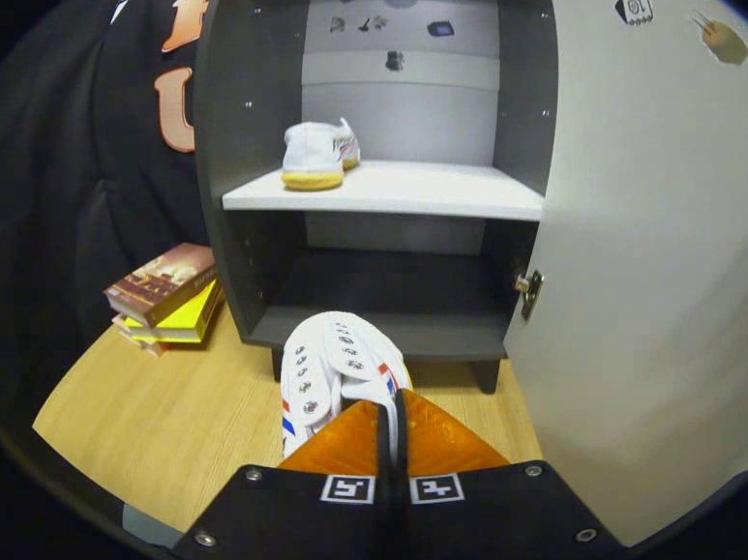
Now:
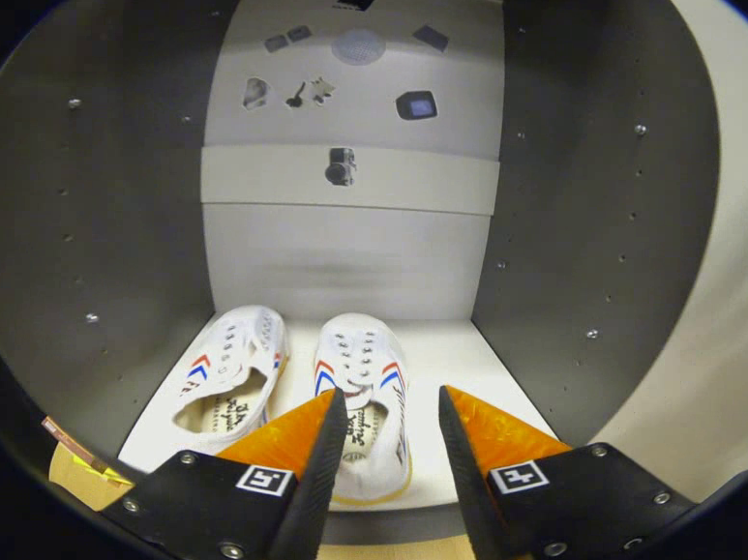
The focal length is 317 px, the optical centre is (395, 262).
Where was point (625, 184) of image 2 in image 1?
[539, 42]
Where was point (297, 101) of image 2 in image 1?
[365, 28]
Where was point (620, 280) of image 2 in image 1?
[545, 84]
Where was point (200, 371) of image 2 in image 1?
[307, 150]
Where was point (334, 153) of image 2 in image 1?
[390, 54]
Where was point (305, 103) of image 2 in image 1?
[370, 29]
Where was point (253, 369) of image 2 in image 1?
[341, 148]
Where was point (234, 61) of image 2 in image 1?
[320, 8]
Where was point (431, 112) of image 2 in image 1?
[450, 32]
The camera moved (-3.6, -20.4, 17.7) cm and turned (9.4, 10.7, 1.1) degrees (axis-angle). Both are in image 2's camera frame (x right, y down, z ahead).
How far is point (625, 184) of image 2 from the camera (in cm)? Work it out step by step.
Same point in image 1: (539, 42)
Lens distortion: too large to triangulate
Estimated depth ≈ 16.3 cm
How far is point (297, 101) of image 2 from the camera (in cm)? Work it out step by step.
Same point in image 1: (365, 28)
Lens distortion: too large to triangulate
Estimated depth ≈ 29.3 cm
